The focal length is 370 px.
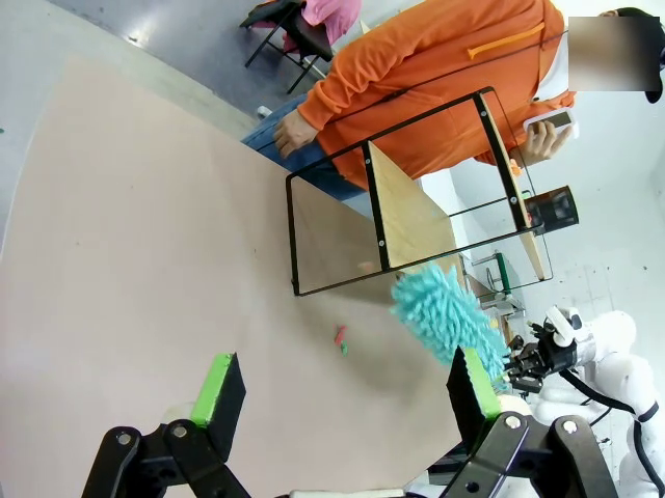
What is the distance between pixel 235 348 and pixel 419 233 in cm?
35.3

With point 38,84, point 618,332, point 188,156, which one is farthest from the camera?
point 38,84

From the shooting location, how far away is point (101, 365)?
28.8cm

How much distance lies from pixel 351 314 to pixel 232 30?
7.415 ft

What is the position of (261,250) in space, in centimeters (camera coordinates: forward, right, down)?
(53.0, -11.3, -2.5)

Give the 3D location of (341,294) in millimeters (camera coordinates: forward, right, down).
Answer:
(681, 2, 47)

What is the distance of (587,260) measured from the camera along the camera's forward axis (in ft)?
11.126

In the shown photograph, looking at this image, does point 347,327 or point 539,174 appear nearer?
point 347,327

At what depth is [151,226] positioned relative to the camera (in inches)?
15.03

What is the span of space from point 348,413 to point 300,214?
34.9 centimetres

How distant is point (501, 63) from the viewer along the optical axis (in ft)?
1.880

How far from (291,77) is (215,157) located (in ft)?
7.913

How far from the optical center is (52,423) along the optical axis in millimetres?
228

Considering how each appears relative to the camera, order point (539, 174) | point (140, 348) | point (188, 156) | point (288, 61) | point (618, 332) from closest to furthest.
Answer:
point (140, 348) → point (188, 156) → point (618, 332) → point (288, 61) → point (539, 174)

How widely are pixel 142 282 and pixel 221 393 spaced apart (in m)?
0.293

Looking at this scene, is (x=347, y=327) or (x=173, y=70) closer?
(x=347, y=327)

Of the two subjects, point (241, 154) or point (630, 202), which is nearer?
point (241, 154)

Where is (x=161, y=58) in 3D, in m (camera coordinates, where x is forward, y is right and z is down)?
(1.473, -0.860, -1.012)

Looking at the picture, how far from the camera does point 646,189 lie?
119.47 inches

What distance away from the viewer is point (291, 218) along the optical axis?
1.987ft

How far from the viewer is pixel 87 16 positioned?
1107 mm

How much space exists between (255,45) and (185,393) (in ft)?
8.414

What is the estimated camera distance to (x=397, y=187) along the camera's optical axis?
1.928 feet
